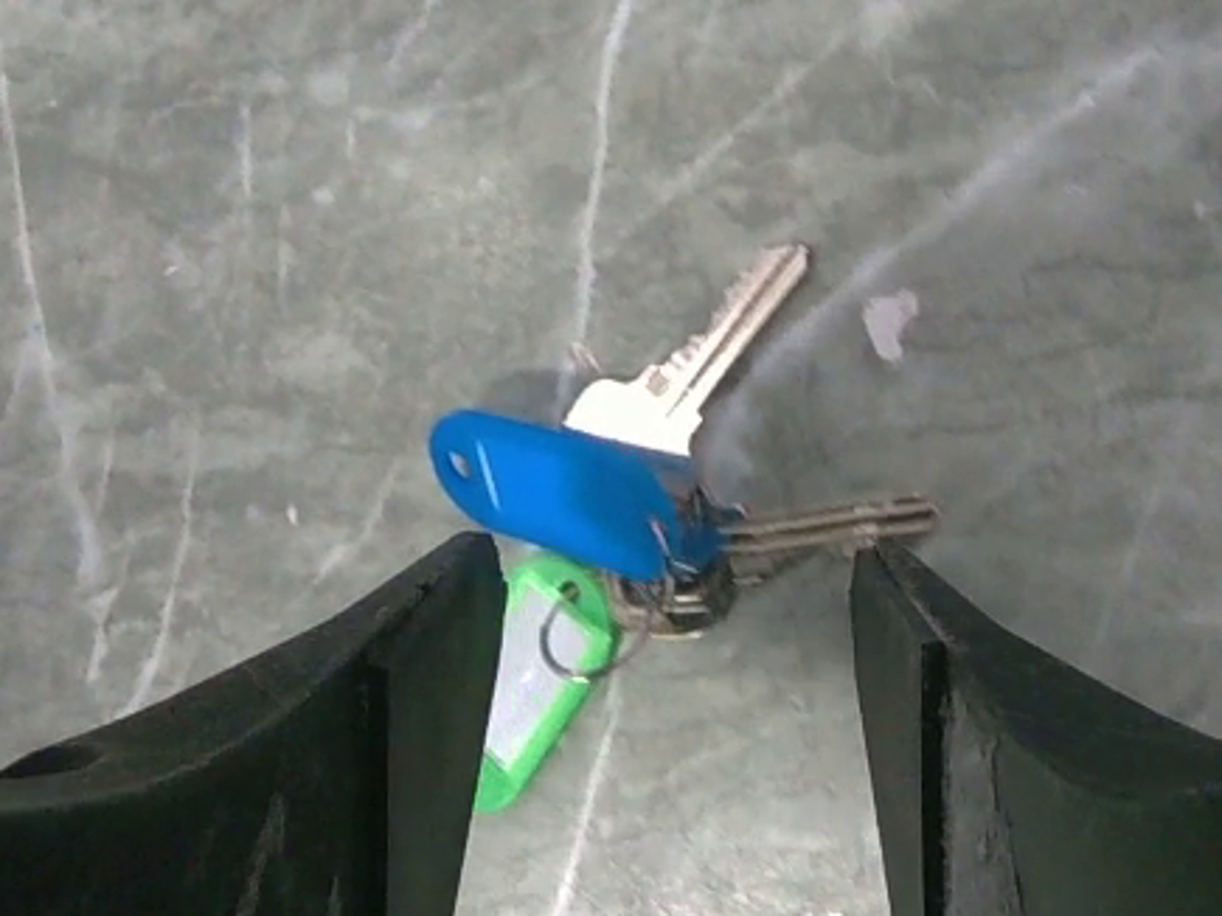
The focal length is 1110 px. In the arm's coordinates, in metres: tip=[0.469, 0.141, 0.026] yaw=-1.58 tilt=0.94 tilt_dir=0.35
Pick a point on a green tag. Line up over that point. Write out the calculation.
Green tag: pixel (535, 701)
Where the gripper would land: (737, 538)
Gap right in the image ≈ -0.036 m
Gap up in the image ≈ -0.028 m
Image right, in the arm's axes = (cos(yaw), sin(yaw)) = (cos(-1.58), sin(-1.58)) = (-0.009, -1.000)
Image up, in the arm's axes = (-sin(yaw), cos(yaw)) = (1.000, -0.009)
Move = gap right · image right + gap up · image up = -0.036 · (-0.009, -1.000) + (-0.028) · (1.000, -0.009) = (-0.028, 0.036) m
Target = tip + move = (0.469, 0.141) + (-0.028, 0.036) = (0.441, 0.177) m
Length of the move = √((-0.028)² + 0.036²) = 0.046 m
Lined up to begin with (within 0.02 m)? 0.046 ≥ 0.02, so no
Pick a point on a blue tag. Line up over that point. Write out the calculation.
Blue tag: pixel (557, 484)
Where the gripper would land: (737, 538)
Gap right in the image ≈ -0.022 m
Gap up in the image ≈ 0.008 m
Image right, in the arm's axes = (cos(yaw), sin(yaw)) = (cos(-1.58), sin(-1.58)) = (-0.009, -1.000)
Image up, in the arm's axes = (-sin(yaw), cos(yaw)) = (1.000, -0.009)
Move = gap right · image right + gap up · image up = -0.022 · (-0.009, -1.000) + 0.008 · (1.000, -0.009) = (0.008, 0.022) m
Target = tip + move = (0.469, 0.141) + (0.008, 0.022) = (0.477, 0.163) m
Length of the move = √(0.008² + 0.022²) = 0.023 m
Lined up to begin with (within 0.02 m)? 0.023 ≥ 0.02, so no
